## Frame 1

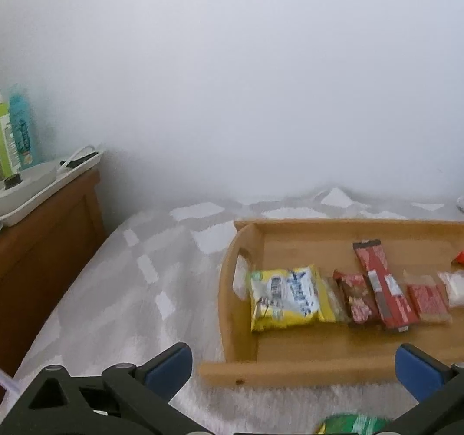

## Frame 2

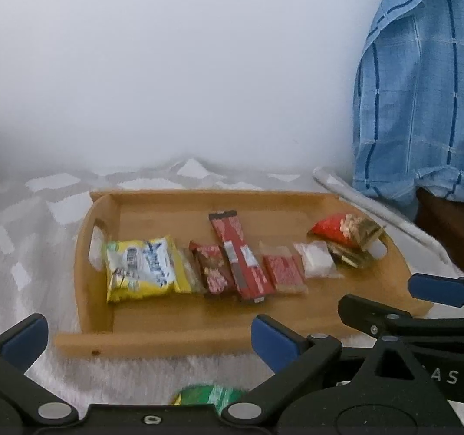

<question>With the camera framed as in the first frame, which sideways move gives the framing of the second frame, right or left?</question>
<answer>Right.</answer>
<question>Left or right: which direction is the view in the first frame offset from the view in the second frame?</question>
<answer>Left.</answer>
